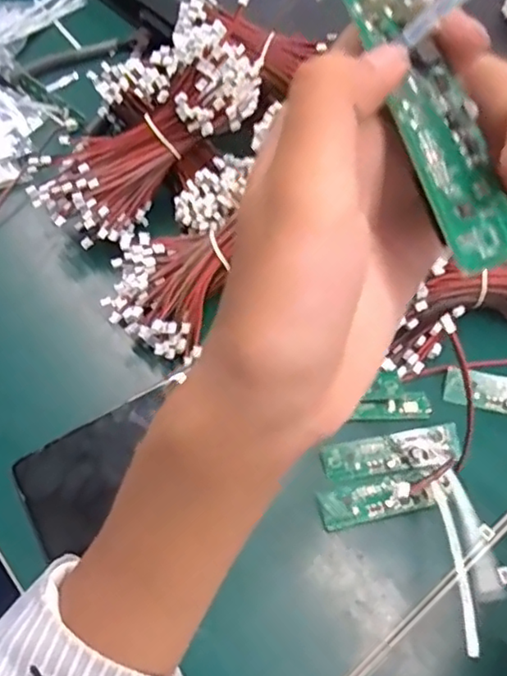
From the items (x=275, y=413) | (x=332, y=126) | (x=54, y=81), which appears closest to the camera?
(x=332, y=126)

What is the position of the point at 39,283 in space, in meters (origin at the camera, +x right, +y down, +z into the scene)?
(-0.160, -0.041, 0.441)

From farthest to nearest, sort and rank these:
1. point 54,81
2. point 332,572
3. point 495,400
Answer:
point 54,81
point 495,400
point 332,572

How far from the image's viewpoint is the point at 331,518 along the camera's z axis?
0.357 meters

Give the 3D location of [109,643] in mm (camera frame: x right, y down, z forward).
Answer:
(-54, 113, 223)

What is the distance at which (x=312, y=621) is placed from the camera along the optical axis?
347 millimetres

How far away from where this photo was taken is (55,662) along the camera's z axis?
9.02 inches

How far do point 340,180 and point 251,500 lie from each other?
0.102 meters

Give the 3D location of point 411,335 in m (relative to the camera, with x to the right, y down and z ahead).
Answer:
(0.102, -0.001, 0.404)

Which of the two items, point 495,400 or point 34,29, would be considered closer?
point 495,400

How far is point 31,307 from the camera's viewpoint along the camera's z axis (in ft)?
1.424

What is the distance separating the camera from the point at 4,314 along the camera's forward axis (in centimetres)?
43.1

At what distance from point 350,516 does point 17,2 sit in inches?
22.35

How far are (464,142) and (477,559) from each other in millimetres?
273

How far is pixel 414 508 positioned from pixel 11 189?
374 mm

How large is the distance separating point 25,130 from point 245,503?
0.429 m

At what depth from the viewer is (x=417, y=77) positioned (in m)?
0.160

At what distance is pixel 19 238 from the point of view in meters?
0.459

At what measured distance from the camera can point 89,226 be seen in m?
0.424

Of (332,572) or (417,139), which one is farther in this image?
(332,572)

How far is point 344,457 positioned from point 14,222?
1.008ft

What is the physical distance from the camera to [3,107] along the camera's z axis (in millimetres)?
498

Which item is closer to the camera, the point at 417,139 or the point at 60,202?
the point at 417,139
